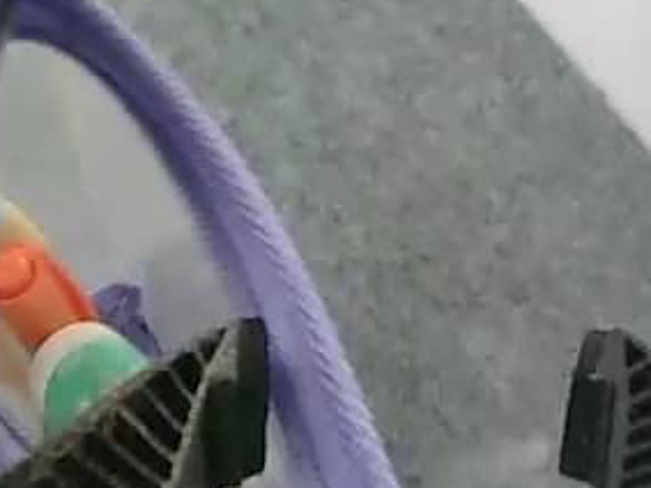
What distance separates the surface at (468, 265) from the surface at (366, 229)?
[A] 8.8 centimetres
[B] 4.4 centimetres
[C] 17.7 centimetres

B

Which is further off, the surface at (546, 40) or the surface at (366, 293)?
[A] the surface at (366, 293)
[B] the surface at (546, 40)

B

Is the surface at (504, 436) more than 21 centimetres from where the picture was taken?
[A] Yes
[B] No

A

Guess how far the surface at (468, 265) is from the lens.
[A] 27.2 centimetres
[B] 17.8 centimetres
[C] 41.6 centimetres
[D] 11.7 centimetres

C

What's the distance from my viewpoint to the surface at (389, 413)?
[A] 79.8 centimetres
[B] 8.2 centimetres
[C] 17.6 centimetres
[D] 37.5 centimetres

D

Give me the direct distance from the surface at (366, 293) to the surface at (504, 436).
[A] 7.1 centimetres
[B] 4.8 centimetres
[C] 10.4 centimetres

A

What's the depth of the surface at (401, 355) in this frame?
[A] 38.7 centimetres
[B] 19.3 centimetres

A

